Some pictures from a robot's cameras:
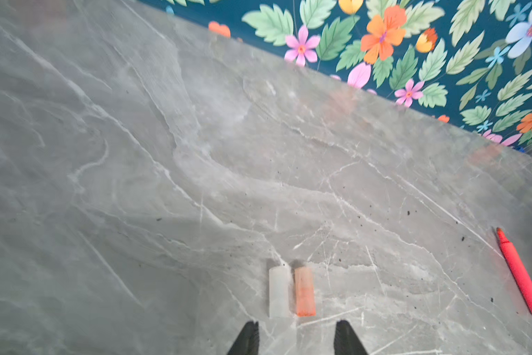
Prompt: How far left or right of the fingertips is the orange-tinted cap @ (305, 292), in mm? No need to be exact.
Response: 8 mm to the right

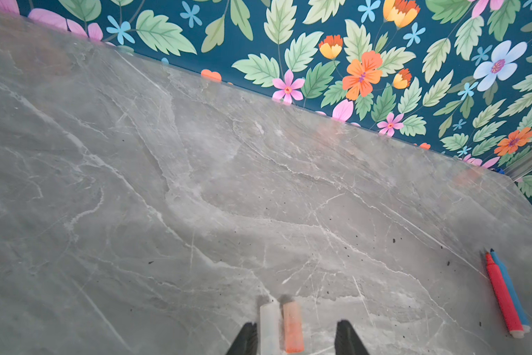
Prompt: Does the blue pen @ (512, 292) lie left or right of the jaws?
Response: right

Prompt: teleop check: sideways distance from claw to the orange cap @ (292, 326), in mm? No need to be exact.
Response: 3 mm to the left

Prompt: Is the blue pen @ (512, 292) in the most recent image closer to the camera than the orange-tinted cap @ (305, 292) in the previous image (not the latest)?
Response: no

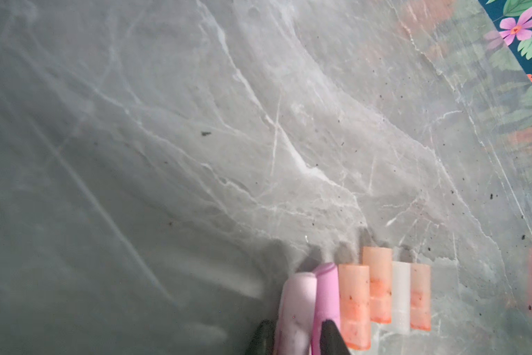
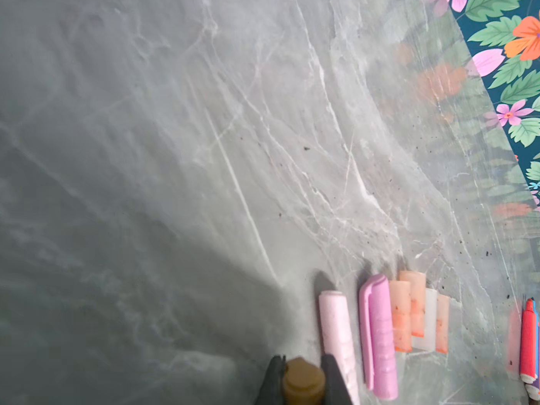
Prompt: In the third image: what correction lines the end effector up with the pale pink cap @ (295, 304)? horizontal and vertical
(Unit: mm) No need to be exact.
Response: 0 mm to the left; 10 mm up

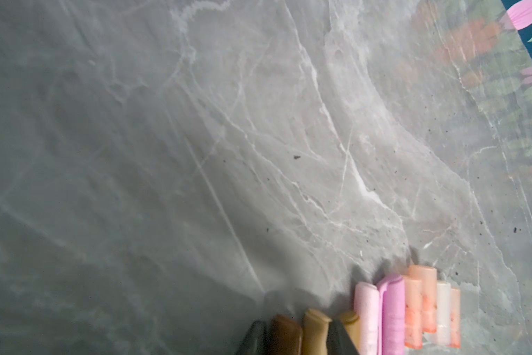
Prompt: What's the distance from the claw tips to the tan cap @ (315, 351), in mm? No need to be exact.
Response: 22 mm

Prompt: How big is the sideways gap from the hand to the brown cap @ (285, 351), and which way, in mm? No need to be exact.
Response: 4 mm to the left

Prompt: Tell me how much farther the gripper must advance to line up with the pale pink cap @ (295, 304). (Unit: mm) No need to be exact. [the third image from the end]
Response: 6 mm

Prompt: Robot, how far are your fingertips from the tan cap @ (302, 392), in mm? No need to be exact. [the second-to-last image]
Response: 25 mm

